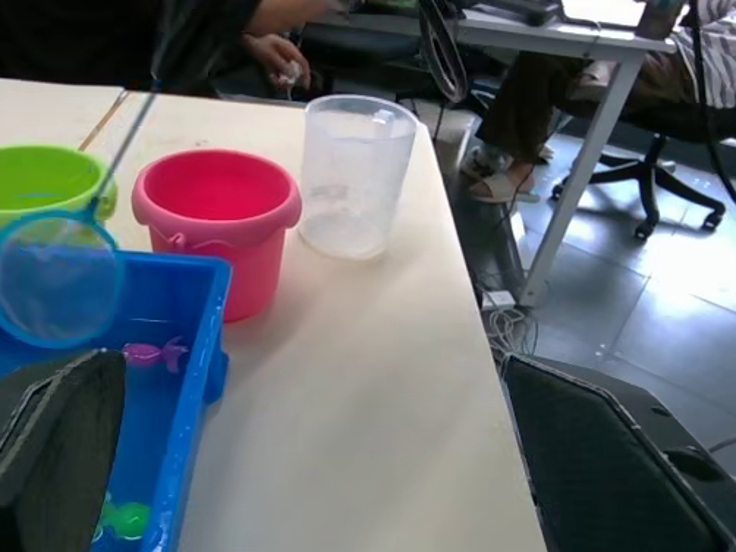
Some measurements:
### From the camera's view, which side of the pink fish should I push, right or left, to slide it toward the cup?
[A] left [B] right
A

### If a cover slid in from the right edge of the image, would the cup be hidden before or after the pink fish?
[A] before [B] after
A

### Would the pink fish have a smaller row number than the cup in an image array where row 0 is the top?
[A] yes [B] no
B

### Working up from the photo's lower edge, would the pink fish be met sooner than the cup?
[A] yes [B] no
A

